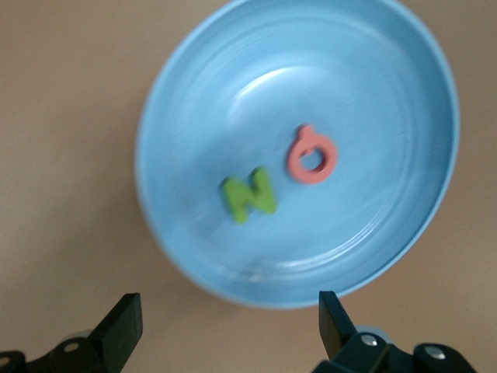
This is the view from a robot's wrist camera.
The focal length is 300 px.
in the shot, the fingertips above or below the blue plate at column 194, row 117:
below
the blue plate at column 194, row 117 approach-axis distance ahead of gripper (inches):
1.0
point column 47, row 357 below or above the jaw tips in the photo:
below
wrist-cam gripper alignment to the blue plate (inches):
left: 0.9 / up: 3.9
